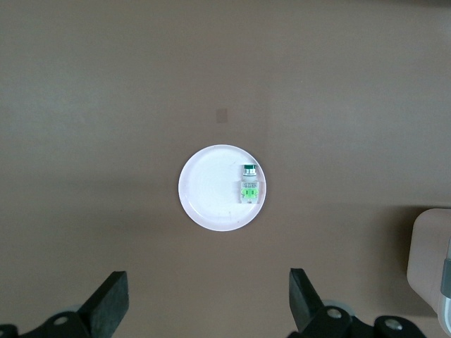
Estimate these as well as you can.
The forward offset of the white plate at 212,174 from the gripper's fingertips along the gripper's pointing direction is 42.6 centimetres.
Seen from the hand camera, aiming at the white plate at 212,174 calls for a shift up.
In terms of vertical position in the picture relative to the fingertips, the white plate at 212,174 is further up.
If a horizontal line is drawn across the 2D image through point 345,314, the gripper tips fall above it.
